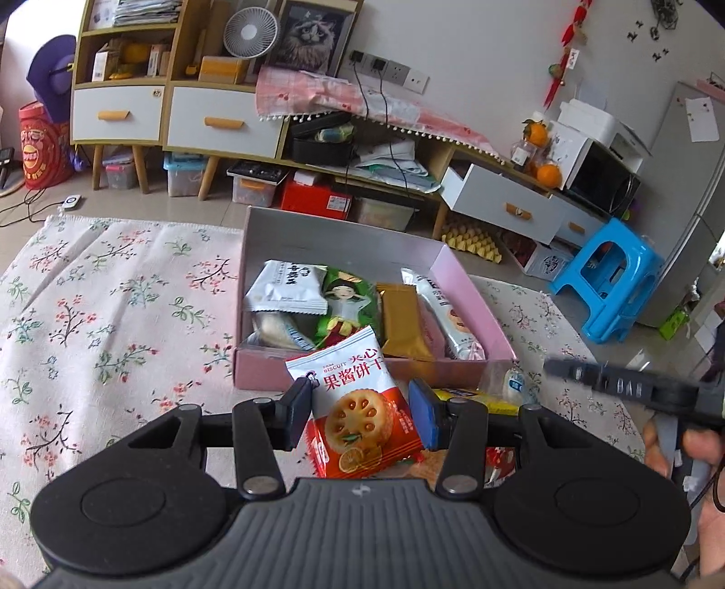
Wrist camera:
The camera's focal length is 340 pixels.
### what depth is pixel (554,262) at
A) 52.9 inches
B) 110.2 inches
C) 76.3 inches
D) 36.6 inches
A)

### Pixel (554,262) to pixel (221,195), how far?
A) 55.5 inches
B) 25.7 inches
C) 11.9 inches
A)

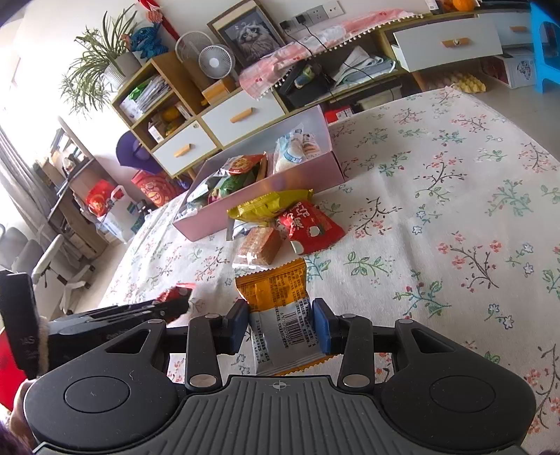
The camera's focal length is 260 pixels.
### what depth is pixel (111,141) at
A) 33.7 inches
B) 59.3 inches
B)

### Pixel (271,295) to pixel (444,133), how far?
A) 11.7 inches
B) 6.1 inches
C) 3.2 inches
A)

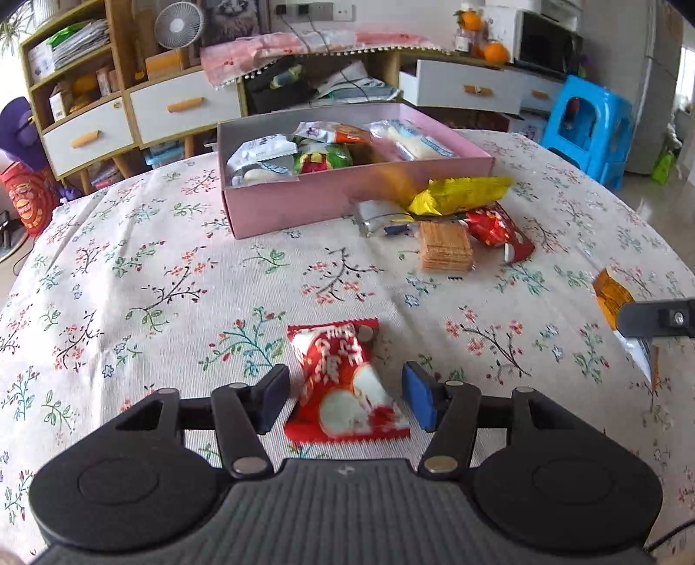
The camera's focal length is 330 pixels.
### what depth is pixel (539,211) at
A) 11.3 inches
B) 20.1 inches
A)

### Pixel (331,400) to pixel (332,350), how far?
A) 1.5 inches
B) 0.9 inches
B)

